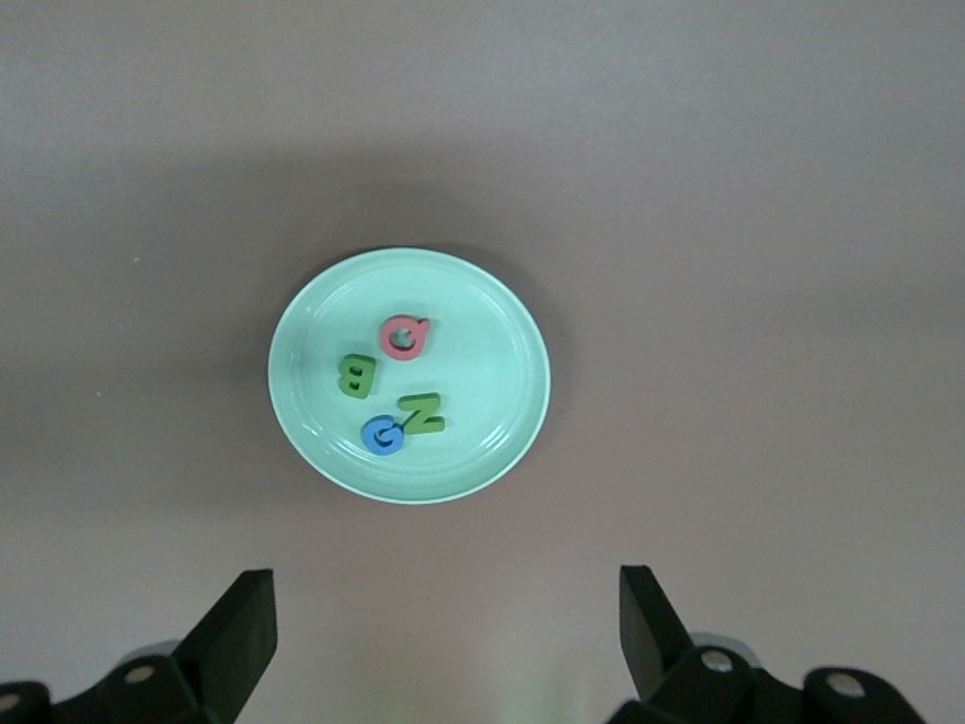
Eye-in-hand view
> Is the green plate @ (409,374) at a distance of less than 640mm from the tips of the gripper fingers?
Yes.
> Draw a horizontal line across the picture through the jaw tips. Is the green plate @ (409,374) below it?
No.
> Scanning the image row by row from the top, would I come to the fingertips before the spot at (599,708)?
Yes.
